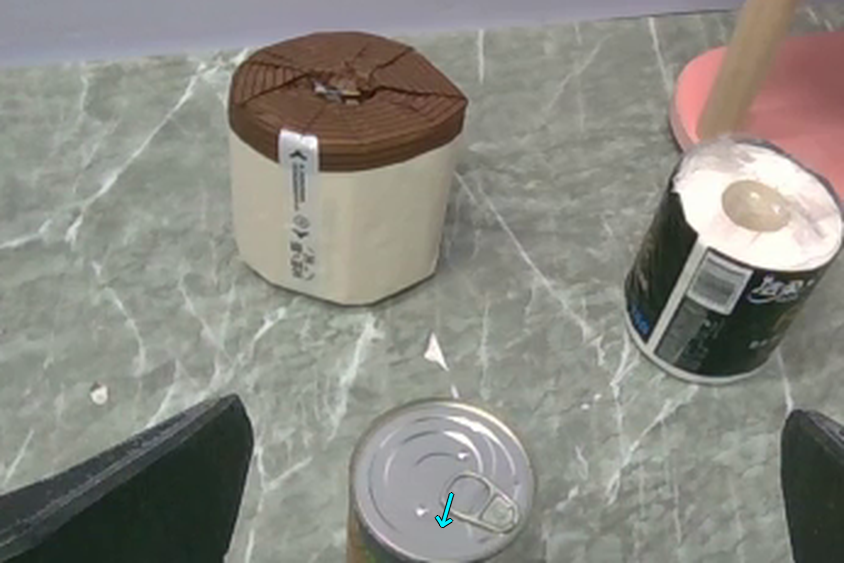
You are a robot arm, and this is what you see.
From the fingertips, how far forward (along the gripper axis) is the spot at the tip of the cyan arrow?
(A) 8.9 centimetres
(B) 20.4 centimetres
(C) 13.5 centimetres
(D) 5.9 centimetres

(A) 8.9 centimetres

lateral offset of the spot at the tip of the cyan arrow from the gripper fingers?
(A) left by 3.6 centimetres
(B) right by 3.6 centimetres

(A) left by 3.6 centimetres

